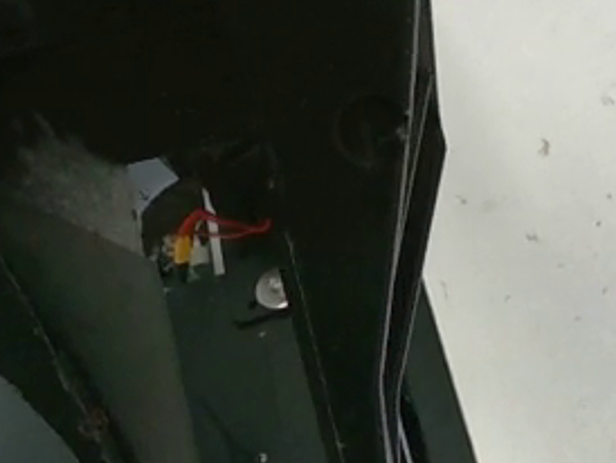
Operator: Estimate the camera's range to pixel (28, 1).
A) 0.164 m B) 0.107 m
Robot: B
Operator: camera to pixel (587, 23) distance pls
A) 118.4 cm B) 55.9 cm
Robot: B
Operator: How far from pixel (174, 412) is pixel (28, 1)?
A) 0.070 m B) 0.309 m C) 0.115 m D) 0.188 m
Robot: A
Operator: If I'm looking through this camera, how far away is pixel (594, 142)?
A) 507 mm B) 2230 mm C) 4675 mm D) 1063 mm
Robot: A
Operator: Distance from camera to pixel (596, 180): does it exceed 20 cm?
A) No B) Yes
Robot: B
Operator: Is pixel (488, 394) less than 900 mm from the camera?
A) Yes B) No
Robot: A
